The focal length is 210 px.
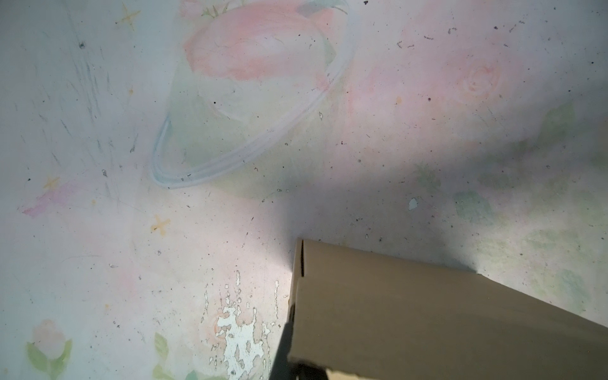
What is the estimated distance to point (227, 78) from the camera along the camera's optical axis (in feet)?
0.787

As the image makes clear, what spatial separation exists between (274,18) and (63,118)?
0.870ft

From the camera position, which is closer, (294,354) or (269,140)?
(294,354)

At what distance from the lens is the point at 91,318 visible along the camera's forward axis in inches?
10.22

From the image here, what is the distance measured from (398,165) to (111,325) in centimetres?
38.3

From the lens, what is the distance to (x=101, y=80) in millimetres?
245

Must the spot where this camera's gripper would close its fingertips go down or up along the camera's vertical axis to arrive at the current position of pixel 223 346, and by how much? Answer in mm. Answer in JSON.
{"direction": "down", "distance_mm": 104}

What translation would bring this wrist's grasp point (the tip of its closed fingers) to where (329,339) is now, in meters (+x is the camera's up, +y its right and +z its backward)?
(0.005, 0.013, 0.014)

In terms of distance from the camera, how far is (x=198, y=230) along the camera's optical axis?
249 mm

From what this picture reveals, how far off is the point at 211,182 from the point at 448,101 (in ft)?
0.909

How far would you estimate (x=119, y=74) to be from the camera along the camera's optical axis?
0.244m

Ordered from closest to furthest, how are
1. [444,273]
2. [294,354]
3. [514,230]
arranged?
[294,354] < [444,273] < [514,230]

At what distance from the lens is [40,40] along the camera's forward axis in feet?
0.805

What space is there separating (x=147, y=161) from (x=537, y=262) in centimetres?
45.5

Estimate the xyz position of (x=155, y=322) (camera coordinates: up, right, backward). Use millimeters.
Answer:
(-129, -168, -257)

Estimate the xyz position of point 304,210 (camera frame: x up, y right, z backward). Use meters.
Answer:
(-0.003, 0.009, -0.243)

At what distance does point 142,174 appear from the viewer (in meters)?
0.249

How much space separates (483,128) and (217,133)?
294 mm

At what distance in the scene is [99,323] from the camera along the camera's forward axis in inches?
10.22

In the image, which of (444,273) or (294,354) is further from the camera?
(444,273)

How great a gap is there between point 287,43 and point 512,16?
0.239 m

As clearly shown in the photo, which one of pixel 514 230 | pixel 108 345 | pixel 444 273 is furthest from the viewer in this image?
pixel 108 345

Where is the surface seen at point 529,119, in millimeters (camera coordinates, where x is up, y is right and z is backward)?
(89, 252, -230)

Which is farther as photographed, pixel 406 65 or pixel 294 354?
pixel 406 65

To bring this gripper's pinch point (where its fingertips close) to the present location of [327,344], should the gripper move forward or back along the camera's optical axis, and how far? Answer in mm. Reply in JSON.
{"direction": "back", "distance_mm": 17}

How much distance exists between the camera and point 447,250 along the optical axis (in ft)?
0.785

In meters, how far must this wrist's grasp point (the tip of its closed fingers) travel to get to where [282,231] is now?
0.154
